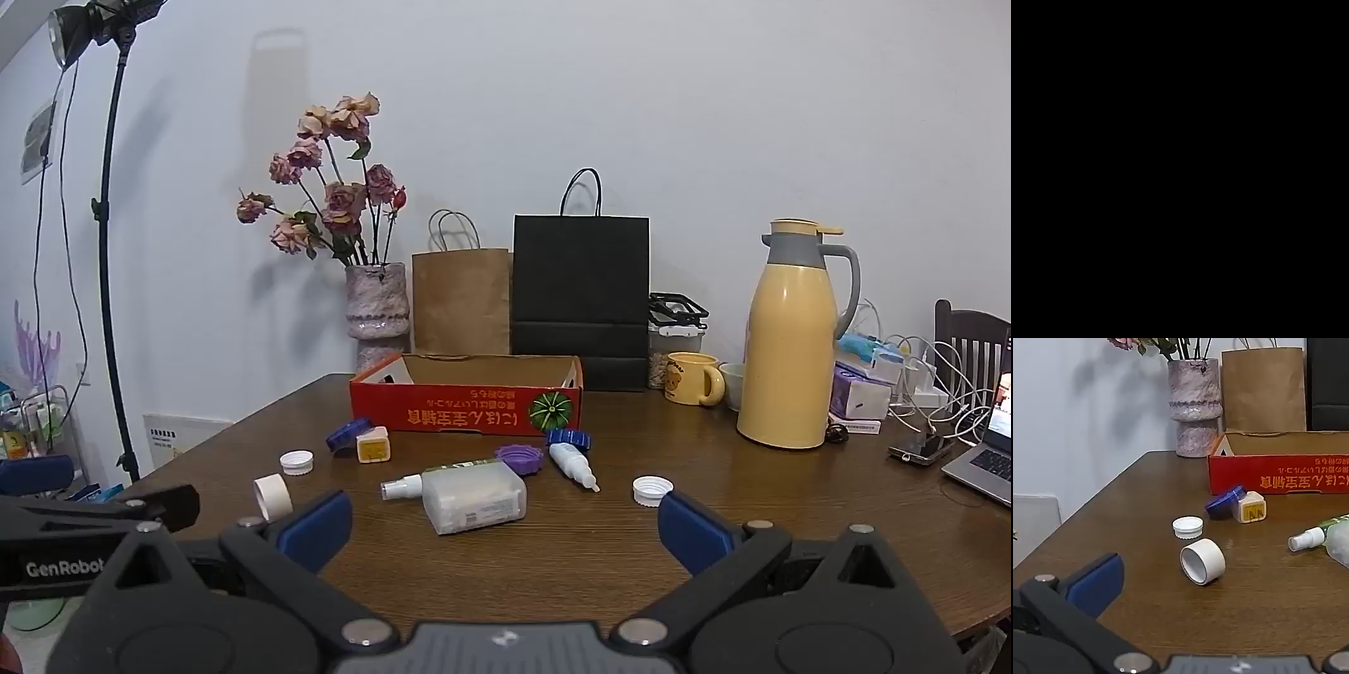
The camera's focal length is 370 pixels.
Q1. How far into the scene is the white cap at (1188, 528), counting from the camera (metres)?
A1. 0.488

Q2. How far do you reckon the wooden table at (1146, 511) is from the surface at (1160, 444) (metres)?
A2. 0.467

Q3. Distance of the wooden table at (1146, 511) from the lens (metres)?
A3. 0.601

Q4. Give the depth of the surface at (1273, 444) relative to the camera. (Unit: metres)
A4. 0.806

Q5. Give the depth of the surface at (1083, 623) relative to the camera. (Unit: metres)
A5. 0.078

